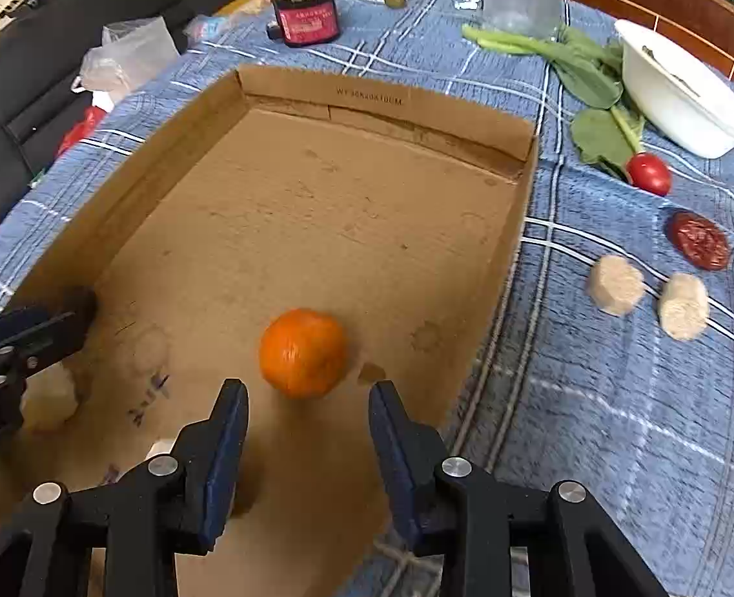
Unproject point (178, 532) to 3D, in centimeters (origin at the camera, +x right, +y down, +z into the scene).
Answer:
(-3.4, 4.5, 5.9)

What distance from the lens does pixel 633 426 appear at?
0.141 metres

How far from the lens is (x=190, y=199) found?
0.219 metres

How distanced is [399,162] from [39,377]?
223mm

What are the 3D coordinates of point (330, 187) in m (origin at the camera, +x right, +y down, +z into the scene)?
(-0.019, -0.061, 0.212)

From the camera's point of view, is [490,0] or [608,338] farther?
[490,0]

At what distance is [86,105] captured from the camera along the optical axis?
72.1cm

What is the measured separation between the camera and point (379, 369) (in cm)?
16.1

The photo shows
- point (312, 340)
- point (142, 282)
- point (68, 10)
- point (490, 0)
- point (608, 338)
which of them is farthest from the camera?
point (68, 10)

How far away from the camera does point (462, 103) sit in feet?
0.617

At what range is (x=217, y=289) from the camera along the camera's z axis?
0.184 meters

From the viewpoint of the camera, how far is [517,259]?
18.6cm

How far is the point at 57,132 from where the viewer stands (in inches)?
27.16

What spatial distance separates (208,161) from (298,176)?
6.9cm

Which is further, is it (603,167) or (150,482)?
(603,167)

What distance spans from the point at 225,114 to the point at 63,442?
231 mm

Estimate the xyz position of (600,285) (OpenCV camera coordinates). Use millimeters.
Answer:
(110, -5, 162)

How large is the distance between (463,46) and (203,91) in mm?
228

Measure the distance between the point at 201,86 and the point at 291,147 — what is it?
12.9 cm

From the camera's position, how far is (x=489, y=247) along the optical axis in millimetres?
189

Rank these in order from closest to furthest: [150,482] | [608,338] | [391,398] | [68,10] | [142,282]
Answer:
[150,482] < [391,398] < [608,338] < [142,282] < [68,10]

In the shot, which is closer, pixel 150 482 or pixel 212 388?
pixel 150 482

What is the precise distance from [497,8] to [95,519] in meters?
0.415
